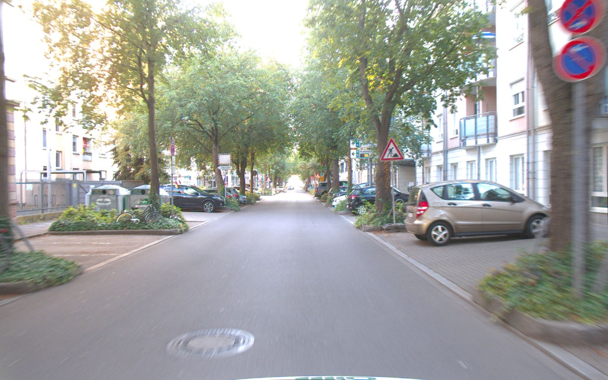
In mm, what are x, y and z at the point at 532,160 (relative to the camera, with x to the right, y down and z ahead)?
(8653, -976, 19823)

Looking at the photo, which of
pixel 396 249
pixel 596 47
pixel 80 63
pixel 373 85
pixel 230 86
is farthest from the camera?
pixel 230 86

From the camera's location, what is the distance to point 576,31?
524cm

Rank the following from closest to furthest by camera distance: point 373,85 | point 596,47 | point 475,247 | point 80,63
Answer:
point 596,47
point 475,247
point 373,85
point 80,63

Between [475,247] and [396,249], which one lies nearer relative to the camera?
[475,247]

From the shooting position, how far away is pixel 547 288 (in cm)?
562

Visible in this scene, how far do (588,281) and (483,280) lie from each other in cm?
184

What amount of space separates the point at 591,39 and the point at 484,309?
335 centimetres

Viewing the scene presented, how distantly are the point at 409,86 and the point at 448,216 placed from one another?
5.76 meters

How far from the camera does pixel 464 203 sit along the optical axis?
1308cm

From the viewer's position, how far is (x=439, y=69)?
18.2 metres

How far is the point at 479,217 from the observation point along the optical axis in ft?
42.8

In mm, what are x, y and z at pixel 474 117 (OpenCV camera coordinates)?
(8112, -3236, 25081)

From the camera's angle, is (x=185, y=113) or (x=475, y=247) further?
(x=185, y=113)

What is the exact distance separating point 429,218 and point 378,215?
17.1ft

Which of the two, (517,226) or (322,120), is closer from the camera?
(517,226)

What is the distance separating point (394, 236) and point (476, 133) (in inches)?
412

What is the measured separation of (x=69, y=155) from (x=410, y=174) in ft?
96.5

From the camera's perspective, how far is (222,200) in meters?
32.5

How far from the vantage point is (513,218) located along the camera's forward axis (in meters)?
12.6

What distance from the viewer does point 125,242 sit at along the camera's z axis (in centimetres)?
1569

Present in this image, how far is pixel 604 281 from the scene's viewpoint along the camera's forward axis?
5382 mm

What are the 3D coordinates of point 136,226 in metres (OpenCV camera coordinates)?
(-6.03, 1.32, 17.84)
